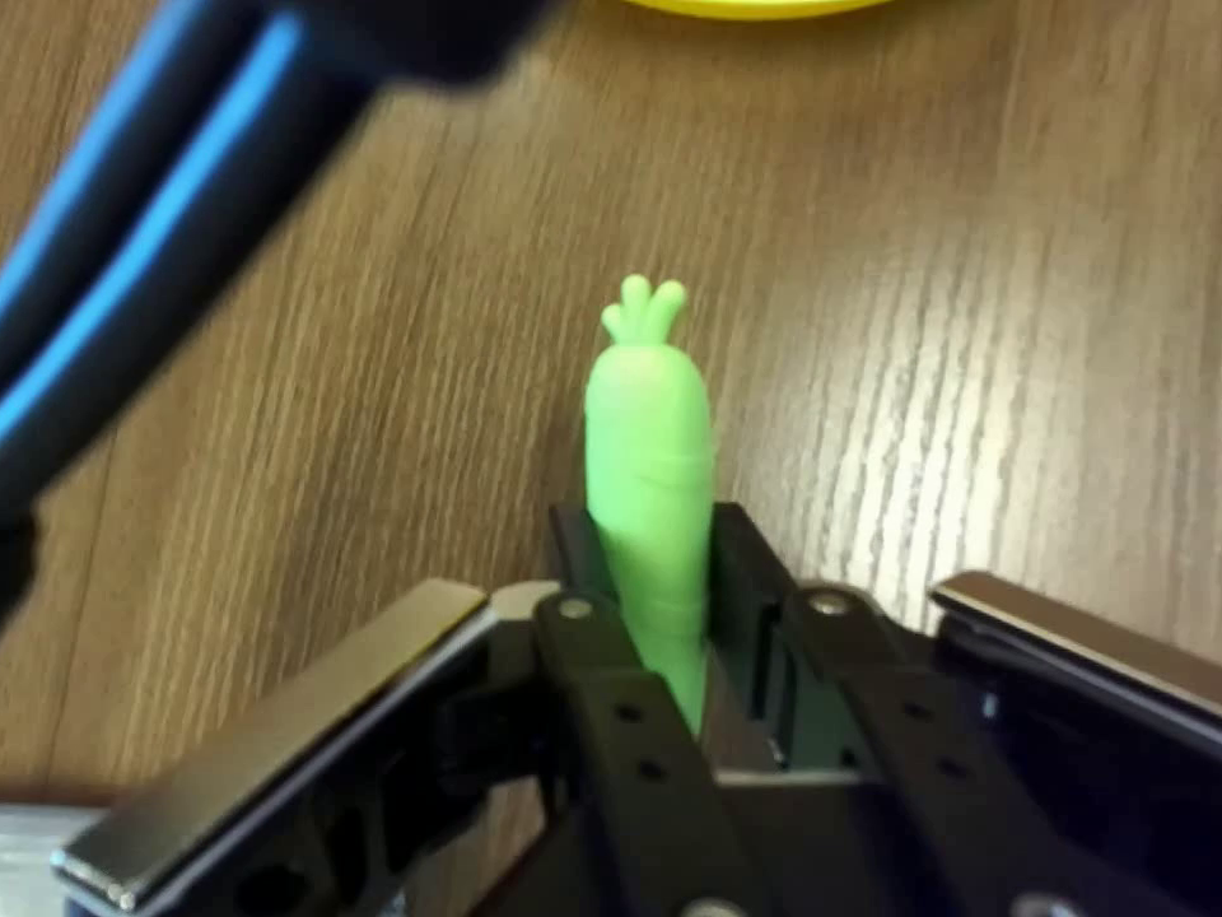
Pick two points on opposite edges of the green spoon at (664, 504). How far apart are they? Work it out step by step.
True size: about 2.2 cm
Endpoints: (586, 506), (713, 504)
Apparent size = sqrt((713 - 586)^2 + (506 - 504)^2) = 127 px
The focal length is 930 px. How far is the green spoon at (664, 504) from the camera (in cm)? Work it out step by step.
Distance = focal length * true size / apparent size = 930 * 2.2 / 127 = 16.1 cm
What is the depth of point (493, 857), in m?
0.19
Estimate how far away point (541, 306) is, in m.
0.21
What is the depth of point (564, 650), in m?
0.12
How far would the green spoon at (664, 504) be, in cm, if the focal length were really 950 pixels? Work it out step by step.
Distance = focal length * true size / apparent size = 950 * 2.2 / 127 = 16.5 cm
